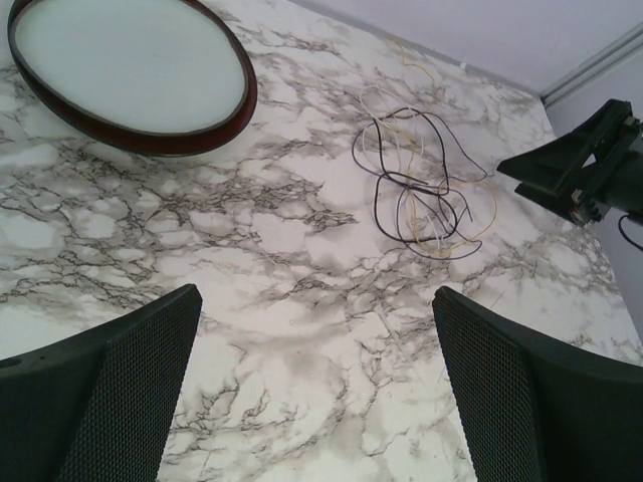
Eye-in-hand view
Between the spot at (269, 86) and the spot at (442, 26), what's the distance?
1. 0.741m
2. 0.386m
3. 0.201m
2
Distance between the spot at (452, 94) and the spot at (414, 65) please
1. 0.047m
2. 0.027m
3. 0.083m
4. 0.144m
3
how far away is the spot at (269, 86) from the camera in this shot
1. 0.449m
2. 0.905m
1
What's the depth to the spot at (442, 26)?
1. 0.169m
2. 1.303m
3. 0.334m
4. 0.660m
4
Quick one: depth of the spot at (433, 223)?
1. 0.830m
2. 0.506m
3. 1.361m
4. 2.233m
2
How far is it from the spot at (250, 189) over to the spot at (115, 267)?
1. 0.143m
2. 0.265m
1
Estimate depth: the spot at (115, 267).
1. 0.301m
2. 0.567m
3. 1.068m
1
